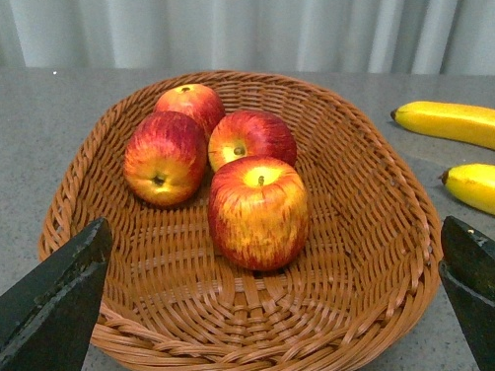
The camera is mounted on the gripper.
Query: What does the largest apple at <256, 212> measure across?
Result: 6.4 cm.
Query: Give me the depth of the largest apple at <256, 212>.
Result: 23.8 cm.
